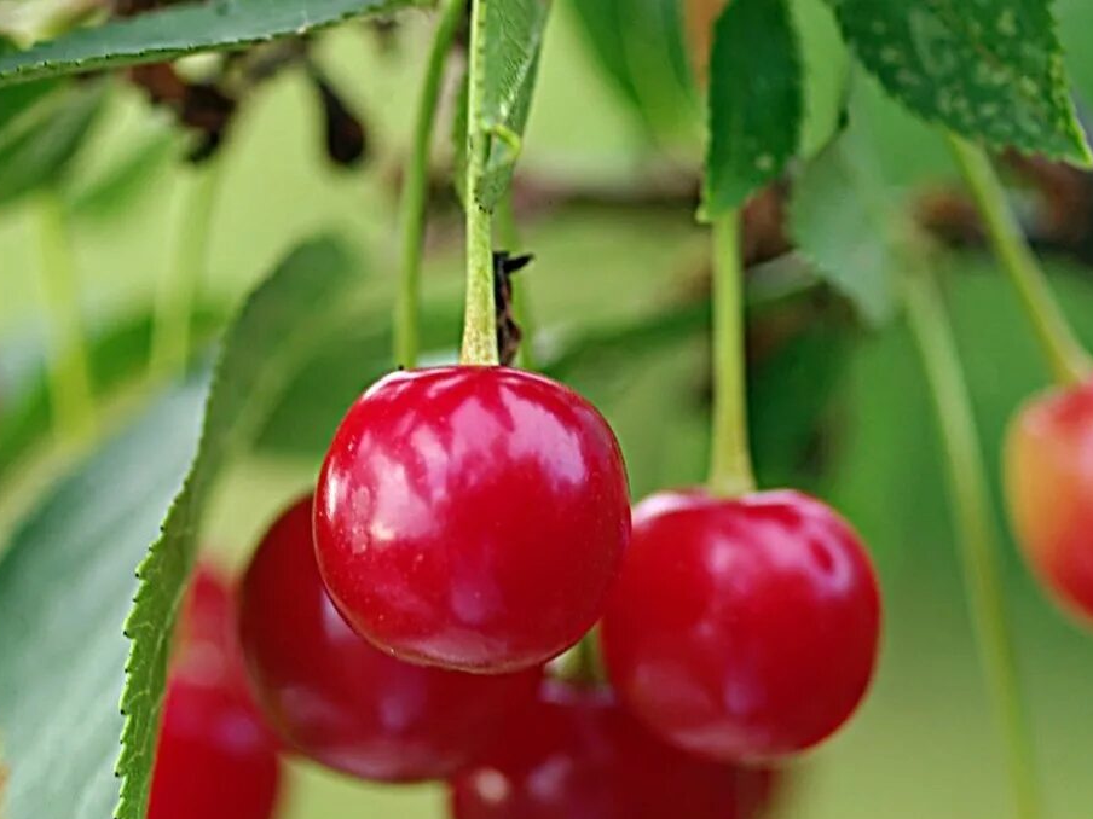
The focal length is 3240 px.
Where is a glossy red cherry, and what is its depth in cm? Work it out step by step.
Pixel: (470, 518)
Edges: (316, 528), (629, 512)
Apparent size = sqrt((629 - 316)^2 + (528 - 512)^2) = 313 px
Actual size ≈ 1.9 cm
Depth = focal length * actual size / apparent size = 3240 * 1.9 / 313 = 19.7 cm
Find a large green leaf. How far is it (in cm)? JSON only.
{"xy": [117, 607], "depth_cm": 24.2}
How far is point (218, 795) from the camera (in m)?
0.269
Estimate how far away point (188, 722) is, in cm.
26.9
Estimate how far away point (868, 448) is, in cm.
32.9
